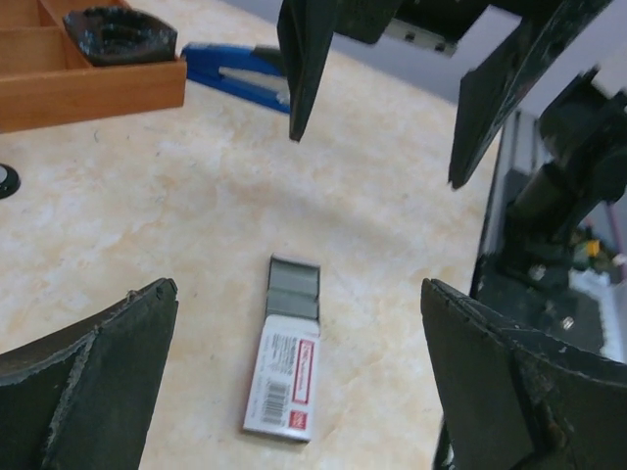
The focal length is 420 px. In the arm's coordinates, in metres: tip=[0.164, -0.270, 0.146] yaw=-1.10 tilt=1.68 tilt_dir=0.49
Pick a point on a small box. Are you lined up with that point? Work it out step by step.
Small box: pixel (282, 391)
Spot straight below the gripper: (252, 429)
Offset right in the image: about 0.016 m
Offset up in the image: about 0.024 m
Image right, in the arm's axes = (cos(yaw), sin(yaw)) = (cos(-1.10), sin(-1.10)) = (0.454, -0.891)
Image up, in the arm's axes = (-sin(yaw), cos(yaw)) = (0.891, 0.454)
Move = offset right * image right + offset up * image up = 0.016 * (0.454, -0.891) + 0.024 * (0.891, 0.454) = (0.029, -0.003) m
New position = tip + move = (0.164, -0.270) + (0.029, -0.003) = (0.193, -0.273) m
Distance to move = sqrt(0.029^2 + (-0.003)^2) = 0.029 m
Lined up (within 0.02 m)? 0.029 >= 0.02, so no
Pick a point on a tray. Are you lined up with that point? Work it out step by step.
Tray: pixel (5, 59)
Spot straight below the gripper: (252, 429)
Offset right in the image: about -0.264 m
Offset up in the image: about 0.307 m
Image right, in the arm's axes = (cos(yaw), sin(yaw)) = (cos(-1.10), sin(-1.10)) = (0.454, -0.891)
Image up, in the arm's axes = (-sin(yaw), cos(yaw)) = (0.891, 0.454)
Move = offset right * image right + offset up * image up = -0.264 * (0.454, -0.891) + 0.307 * (0.891, 0.454) = (0.154, 0.375) m
New position = tip + move = (0.164, -0.270) + (0.154, 0.375) = (0.318, 0.105) m
Distance to move = sqrt(0.154^2 + 0.375^2) = 0.405 m
Lined up (within 0.02 m)? 0.405 >= 0.02, so no
